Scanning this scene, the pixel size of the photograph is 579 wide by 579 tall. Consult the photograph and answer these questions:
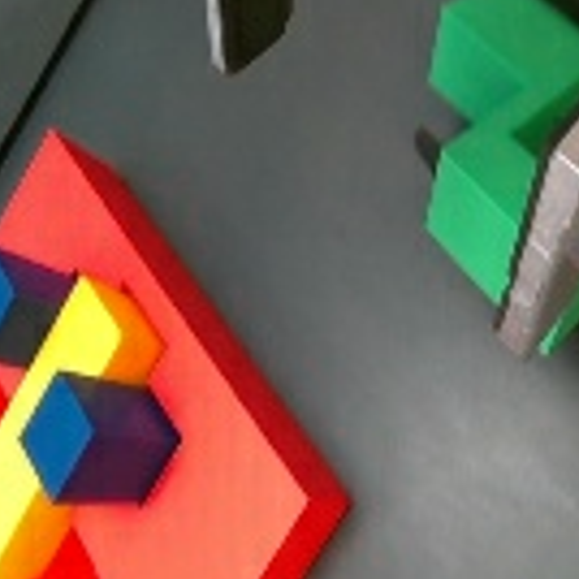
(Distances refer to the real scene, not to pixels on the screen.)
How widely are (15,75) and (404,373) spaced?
0.320 metres

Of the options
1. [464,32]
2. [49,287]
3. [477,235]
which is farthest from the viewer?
[49,287]

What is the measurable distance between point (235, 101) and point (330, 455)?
17.1 cm

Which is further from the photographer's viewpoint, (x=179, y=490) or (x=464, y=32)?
(x=179, y=490)

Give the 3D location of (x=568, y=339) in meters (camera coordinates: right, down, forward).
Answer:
(0.128, 0.017, 0.303)

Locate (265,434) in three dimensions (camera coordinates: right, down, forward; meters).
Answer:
(-0.011, 0.050, 0.311)

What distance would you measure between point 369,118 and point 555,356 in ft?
0.451

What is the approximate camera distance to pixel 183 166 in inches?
16.63

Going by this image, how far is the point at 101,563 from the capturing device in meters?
0.335

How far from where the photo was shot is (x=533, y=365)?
1.009 feet

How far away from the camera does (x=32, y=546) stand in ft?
1.130

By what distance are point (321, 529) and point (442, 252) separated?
11.8 cm

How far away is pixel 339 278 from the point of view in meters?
0.361

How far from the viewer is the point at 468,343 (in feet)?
1.061

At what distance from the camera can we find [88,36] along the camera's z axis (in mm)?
481

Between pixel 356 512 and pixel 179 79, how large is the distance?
233 millimetres

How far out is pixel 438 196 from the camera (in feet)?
0.839

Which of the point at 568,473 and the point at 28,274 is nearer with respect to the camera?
the point at 568,473

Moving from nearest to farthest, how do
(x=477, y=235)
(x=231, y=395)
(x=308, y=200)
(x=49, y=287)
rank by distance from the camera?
(x=477, y=235), (x=231, y=395), (x=49, y=287), (x=308, y=200)

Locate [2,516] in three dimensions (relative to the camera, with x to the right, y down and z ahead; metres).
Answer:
(-0.138, 0.082, 0.332)

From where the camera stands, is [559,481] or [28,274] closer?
[559,481]

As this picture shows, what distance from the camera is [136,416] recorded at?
0.312 m
